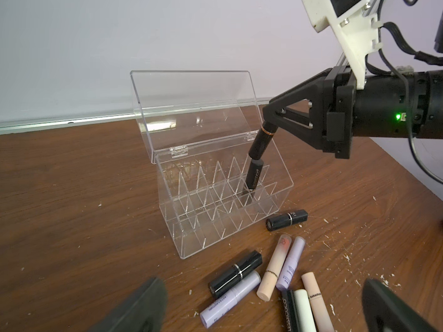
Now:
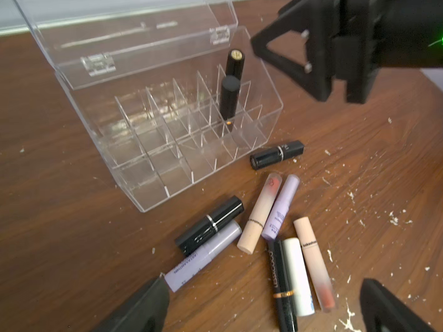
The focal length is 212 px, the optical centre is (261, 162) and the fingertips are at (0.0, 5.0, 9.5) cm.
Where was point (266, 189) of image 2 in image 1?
[279, 246]
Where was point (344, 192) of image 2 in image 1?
[341, 255]
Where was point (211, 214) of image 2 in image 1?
[237, 264]
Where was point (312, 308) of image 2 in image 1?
out of view
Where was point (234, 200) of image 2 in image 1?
[255, 253]
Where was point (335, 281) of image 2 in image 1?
out of view
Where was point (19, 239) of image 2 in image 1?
[91, 274]
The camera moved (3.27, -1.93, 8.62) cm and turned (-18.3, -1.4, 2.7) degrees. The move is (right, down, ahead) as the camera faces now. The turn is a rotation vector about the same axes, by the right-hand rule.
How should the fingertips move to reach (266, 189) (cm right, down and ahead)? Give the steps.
Match in image 1: (279, 246)
Lens distortion: small
Without the rotation = (279, 246) rotated by (18.3, 1.4, -2.7) degrees = (285, 173)
Disparity in x = 285 − 266 = 19 px
Pixels from centre = 285 − 261 = 24 px
Depth = (focal length × move right − pixels from centre × move ahead) ÷ disparity = (212 × 3.27 − 24 × 8.62) ÷ 19 = (693.24 − 206.88) ÷ 19 = 486.36 ÷ 19 = 25.6 cm
Right of the camera ≈ 0.6 cm
Down from the camera ≈ 3.1 cm
Offset = (right, down, depth) − fingertips = (0.6, 3.1, 25.6) − (0.0, 5.0, 9.5) = (0.6, -1.9, 16.1) cm
Between the fingers? no
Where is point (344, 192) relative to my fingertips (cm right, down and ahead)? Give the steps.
Match in image 1: (341, 255)
Lens distortion: small, but non-square pixels can throw off triangulation
Depth ≈ 30.2 cm
Right of the camera ≈ 11.8 cm
Down from the camera ≈ 4.0 cm
Offset = (right, down, depth) − fingertips = (11.8, 4.0, 30.2) − (0.0, 5.0, 9.5) = (11.8, -1.0, 20.7) cm
Between the fingers? no
